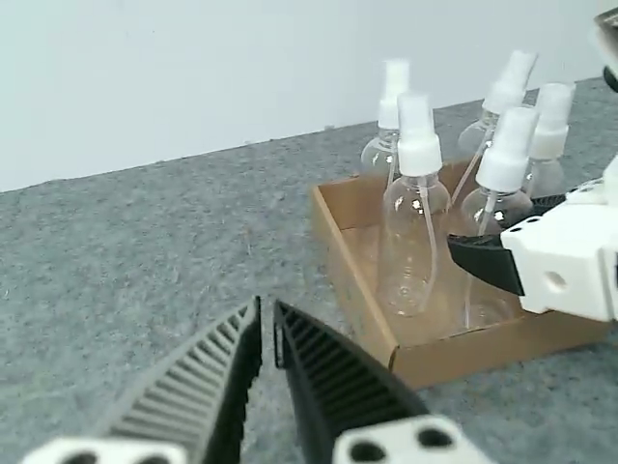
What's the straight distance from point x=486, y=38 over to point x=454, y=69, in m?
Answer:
That's roughly 0.047 meters.
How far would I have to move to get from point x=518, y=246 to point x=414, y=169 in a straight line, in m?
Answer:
Straight line: 0.079 meters.
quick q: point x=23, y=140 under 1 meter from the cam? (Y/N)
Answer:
Y
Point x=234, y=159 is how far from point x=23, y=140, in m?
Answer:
I get 0.202 meters.
